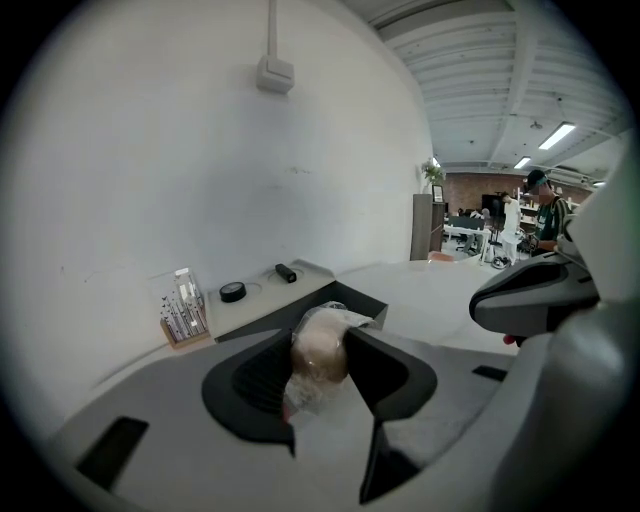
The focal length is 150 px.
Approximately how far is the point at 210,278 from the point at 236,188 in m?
0.193

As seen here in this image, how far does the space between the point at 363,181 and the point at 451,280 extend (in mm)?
458

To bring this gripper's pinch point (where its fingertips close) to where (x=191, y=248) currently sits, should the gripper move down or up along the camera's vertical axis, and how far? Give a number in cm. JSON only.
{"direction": "up", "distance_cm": 6.8}

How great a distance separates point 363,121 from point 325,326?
0.727 m

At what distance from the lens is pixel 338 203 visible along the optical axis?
18.42 inches

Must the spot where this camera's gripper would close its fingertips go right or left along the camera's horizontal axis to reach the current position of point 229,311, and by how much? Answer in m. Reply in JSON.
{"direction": "left", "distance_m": 0.156}

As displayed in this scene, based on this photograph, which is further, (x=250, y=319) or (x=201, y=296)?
(x=201, y=296)

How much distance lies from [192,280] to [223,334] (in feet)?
0.484

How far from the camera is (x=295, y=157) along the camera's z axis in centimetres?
34.2

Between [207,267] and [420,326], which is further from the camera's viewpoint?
[207,267]

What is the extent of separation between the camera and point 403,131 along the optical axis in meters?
0.732

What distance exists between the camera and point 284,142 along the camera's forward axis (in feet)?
1.031

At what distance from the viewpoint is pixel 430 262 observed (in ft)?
1.660

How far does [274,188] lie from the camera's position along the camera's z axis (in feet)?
1.071

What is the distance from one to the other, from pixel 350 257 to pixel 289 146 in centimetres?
41.0

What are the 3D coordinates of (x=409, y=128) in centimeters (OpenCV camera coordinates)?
(64.8, -92.2, 80.0)

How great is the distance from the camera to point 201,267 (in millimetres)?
256

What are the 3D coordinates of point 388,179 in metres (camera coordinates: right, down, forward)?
(0.339, -0.378, 0.661)

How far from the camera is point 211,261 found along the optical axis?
0.268 m

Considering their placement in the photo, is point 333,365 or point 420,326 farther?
point 420,326

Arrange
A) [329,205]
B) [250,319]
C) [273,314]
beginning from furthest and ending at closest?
[329,205] → [273,314] → [250,319]

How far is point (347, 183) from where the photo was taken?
47.9 centimetres

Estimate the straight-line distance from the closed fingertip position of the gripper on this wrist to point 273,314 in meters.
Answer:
0.153

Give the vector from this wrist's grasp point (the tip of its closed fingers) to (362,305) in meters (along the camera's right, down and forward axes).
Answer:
(0.072, 0.039, 0.159)

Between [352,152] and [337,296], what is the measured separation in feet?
1.594

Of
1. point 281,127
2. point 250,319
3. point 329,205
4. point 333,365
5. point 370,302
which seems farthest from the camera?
point 329,205

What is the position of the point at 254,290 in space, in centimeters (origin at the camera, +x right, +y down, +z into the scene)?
(-12.8, 6.8, 28.2)
